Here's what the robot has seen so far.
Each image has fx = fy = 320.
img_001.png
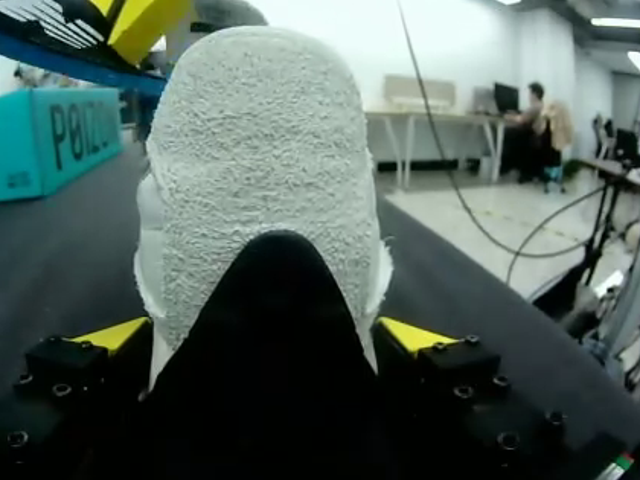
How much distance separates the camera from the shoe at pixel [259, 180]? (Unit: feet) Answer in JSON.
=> {"estimate_ft": 0.3}
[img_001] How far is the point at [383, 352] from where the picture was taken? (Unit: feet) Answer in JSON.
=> {"estimate_ft": 0.3}
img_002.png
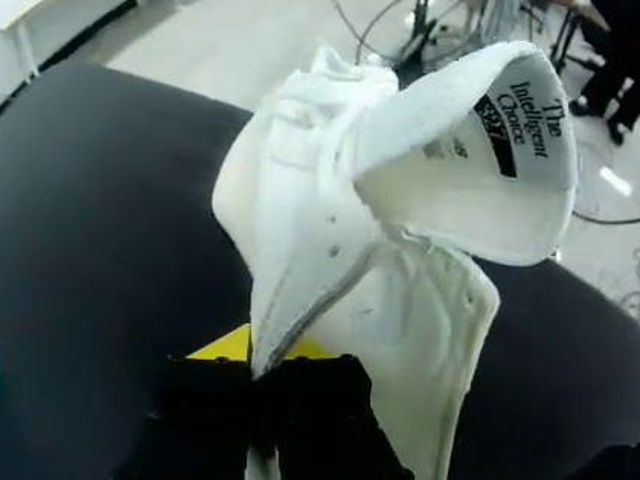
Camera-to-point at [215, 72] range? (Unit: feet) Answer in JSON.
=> {"estimate_ft": 5.1}
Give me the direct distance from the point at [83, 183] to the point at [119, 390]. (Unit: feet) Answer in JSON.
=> {"estimate_ft": 0.8}
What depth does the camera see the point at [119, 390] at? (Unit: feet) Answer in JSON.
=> {"estimate_ft": 0.7}
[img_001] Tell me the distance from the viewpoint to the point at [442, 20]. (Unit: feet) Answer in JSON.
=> {"estimate_ft": 10.1}
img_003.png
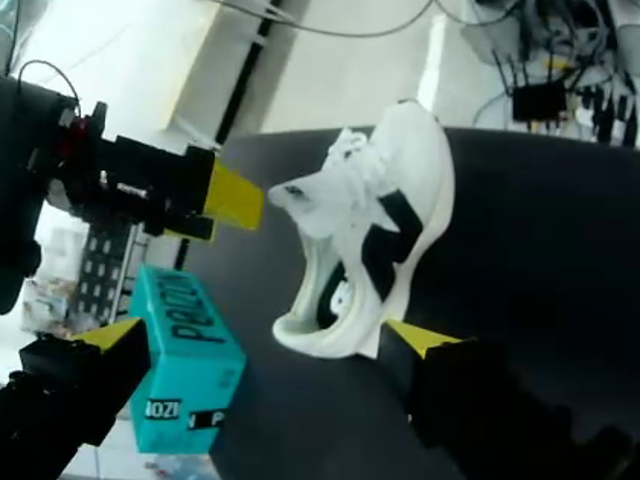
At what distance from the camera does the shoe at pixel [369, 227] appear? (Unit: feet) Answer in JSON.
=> {"estimate_ft": 1.0}
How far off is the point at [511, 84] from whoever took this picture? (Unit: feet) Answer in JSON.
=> {"estimate_ft": 2.8}
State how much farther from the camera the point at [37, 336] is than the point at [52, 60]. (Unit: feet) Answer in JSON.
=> {"estimate_ft": 1.8}
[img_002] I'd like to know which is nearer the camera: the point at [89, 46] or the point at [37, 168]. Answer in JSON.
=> {"estimate": "point at [37, 168]"}
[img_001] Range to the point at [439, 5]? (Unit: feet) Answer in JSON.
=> {"estimate_ft": 9.8}
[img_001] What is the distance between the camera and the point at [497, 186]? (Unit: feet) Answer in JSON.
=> {"estimate_ft": 10.7}
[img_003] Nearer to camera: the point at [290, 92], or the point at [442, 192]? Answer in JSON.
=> {"estimate": "point at [442, 192]"}
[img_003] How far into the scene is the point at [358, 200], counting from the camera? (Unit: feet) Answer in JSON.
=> {"estimate_ft": 0.9}
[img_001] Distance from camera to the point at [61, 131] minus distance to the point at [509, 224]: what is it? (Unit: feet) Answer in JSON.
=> {"estimate_ft": -6.3}
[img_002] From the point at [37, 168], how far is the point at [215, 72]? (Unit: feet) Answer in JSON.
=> {"estimate_ft": 4.9}
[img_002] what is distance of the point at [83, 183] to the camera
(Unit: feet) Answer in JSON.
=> {"estimate_ft": 1.0}
